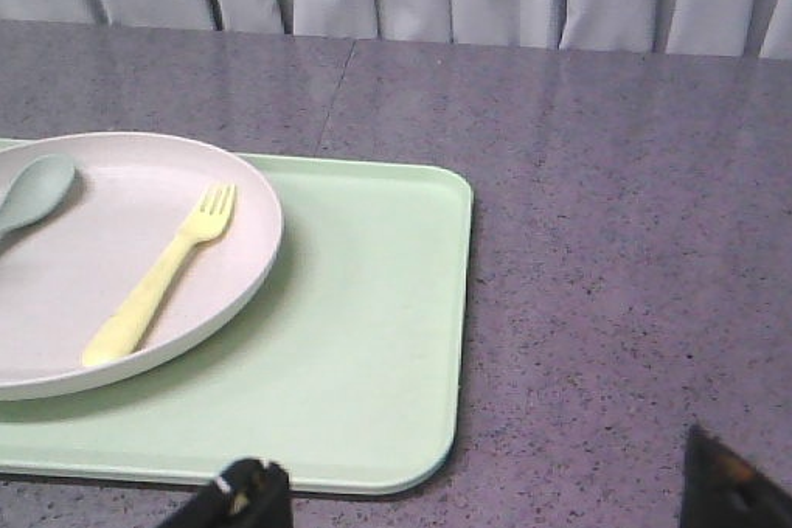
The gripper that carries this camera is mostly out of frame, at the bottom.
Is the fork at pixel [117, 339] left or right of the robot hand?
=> left
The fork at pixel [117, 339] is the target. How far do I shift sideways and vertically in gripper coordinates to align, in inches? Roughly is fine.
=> 7 in to the left, then 3 in down
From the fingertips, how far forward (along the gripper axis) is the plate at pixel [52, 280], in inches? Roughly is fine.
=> roughly 12 in
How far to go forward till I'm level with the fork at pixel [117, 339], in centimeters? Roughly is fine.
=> roughly 26 cm
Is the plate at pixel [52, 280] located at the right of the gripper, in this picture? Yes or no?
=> no
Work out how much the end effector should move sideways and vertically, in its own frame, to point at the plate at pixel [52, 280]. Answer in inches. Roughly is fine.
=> 9 in to the left, then 3 in down
